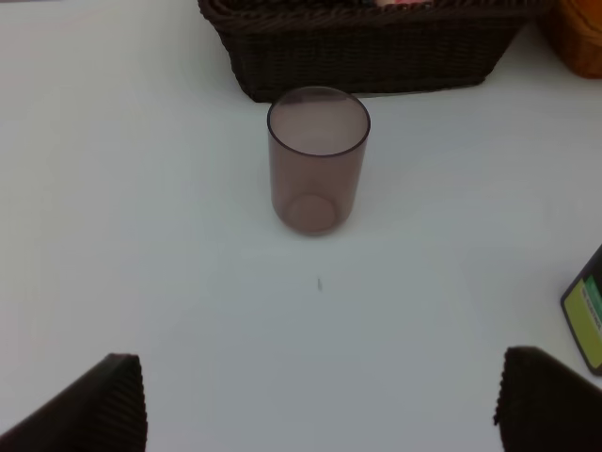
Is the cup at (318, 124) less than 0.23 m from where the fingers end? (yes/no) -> No
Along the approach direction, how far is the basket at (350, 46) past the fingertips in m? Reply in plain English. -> The fingertips would come level with the basket at (350, 46) after a forward move of 0.393 m.
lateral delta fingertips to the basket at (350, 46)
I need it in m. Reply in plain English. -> The lateral shift required before the jaws line up with the basket at (350, 46) is 0.036 m right.
